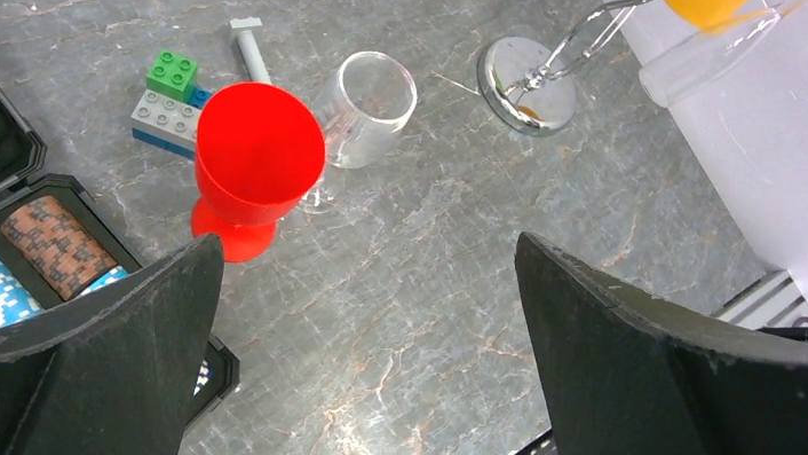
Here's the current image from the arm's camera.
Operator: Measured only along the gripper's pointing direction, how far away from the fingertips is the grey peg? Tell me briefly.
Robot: Around 0.359 meters forward.
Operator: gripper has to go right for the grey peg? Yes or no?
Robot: no
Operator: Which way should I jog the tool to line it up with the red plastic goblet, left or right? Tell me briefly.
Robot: Left, no doubt.
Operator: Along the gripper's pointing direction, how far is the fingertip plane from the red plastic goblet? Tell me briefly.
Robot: Roughly 0.171 meters.
